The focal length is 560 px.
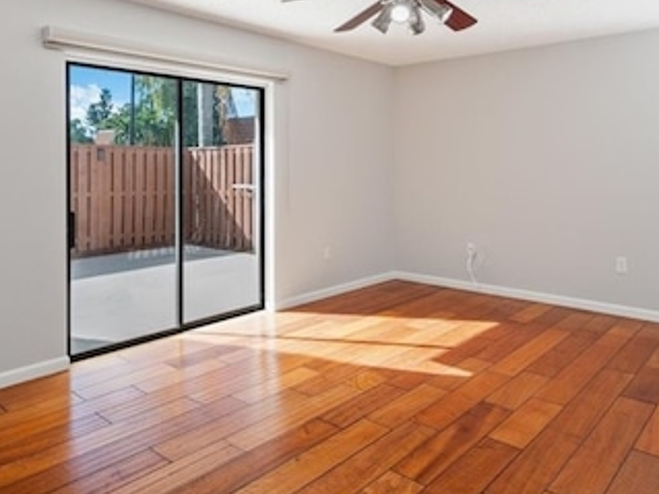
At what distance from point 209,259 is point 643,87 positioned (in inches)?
149

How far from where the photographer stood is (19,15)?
300 cm

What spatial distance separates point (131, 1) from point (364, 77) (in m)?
2.60

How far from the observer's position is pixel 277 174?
4.70m

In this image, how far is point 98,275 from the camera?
13.3ft

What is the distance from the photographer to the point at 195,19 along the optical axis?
388 centimetres

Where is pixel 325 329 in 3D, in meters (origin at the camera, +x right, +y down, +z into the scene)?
(-0.04, 0.60, 4.31)

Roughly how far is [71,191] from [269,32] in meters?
2.00

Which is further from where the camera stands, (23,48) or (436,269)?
(436,269)

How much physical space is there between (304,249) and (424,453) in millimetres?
2713

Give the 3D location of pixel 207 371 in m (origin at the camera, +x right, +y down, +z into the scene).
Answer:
(-0.75, 0.73, 3.48)

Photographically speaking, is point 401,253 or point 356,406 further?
point 401,253

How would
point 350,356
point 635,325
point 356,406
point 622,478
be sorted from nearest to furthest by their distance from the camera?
point 622,478
point 356,406
point 350,356
point 635,325

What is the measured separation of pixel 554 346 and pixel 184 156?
2.96 m

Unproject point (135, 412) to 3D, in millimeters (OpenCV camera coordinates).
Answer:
(-992, 820, 2928)

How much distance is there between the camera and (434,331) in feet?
14.0

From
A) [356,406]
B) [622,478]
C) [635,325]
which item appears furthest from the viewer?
[635,325]

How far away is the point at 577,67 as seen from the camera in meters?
4.66

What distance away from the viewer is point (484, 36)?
14.6 feet

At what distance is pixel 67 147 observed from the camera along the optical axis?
3.36m

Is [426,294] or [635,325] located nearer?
[635,325]

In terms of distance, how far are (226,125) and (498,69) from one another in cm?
259

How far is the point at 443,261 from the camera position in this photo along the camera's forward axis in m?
5.74
